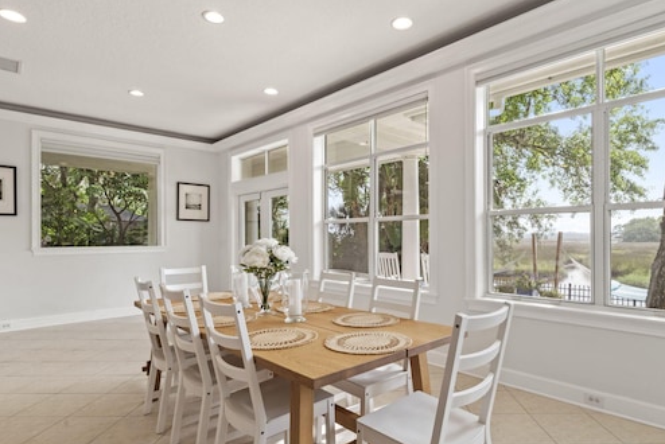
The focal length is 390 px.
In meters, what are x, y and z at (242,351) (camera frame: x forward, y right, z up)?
(1.59, -0.36, -0.53)

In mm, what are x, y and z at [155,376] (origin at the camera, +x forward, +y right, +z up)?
(2805, -1229, -1088)

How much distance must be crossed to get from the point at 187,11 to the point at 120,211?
4.15 metres

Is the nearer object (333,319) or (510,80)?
(333,319)

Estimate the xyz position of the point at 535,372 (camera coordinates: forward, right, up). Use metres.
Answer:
(2.81, 1.56, -1.15)

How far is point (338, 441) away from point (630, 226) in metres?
2.37

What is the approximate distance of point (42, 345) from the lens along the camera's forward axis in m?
4.56

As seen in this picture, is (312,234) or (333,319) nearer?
(333,319)

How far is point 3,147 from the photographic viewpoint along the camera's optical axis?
5348 millimetres

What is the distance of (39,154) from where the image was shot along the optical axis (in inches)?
220

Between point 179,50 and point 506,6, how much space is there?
9.18ft

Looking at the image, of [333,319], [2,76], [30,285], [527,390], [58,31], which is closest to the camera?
[333,319]

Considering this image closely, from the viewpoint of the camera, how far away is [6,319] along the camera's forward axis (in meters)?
5.26

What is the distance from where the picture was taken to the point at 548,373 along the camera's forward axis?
2.73m

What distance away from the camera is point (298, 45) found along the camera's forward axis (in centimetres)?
357

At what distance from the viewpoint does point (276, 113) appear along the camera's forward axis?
5.59 meters

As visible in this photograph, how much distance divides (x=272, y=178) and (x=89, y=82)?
237 centimetres

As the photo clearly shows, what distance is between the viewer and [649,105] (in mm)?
2441

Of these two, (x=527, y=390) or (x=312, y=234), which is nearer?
(x=527, y=390)

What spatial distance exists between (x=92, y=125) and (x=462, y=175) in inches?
206

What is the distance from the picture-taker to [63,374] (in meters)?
3.57

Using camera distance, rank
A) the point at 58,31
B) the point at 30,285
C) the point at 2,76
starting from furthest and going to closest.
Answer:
the point at 30,285 > the point at 2,76 > the point at 58,31

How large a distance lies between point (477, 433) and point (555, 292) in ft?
6.11
